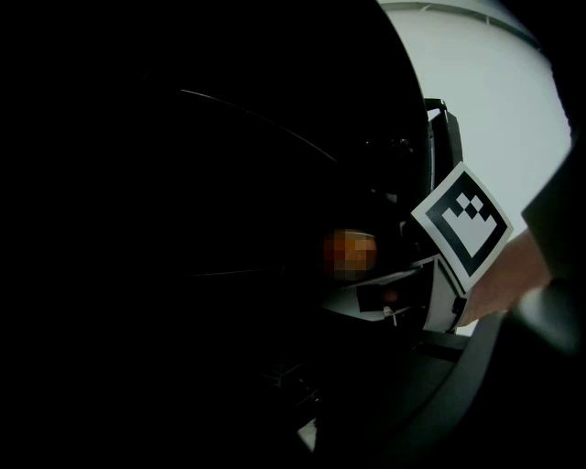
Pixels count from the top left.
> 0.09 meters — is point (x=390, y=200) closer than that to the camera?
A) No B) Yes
A)
